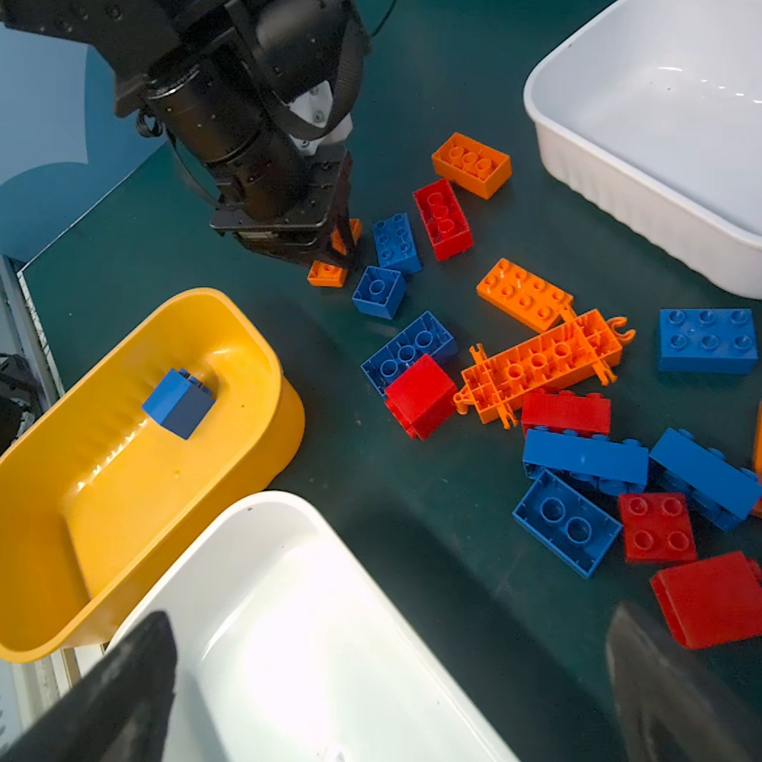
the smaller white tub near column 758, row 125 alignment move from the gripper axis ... Right by 28.6 centimeters, up by 6.9 centimeters.
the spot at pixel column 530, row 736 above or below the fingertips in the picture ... Below.
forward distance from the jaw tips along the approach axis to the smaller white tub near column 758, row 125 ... 32.8 centimeters.
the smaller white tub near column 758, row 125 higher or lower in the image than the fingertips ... Higher.
